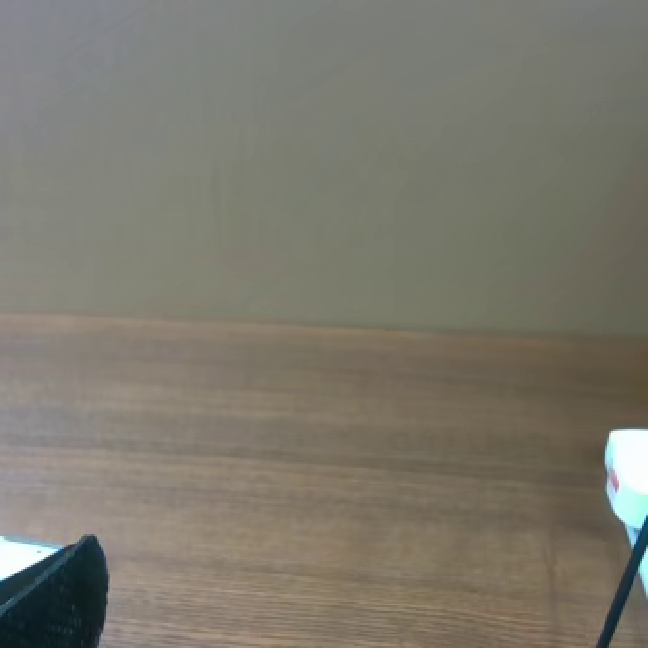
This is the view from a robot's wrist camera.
Operator: how much distance between gripper fingers and the phone
(Unit: centimetres)
Robot: 34.2
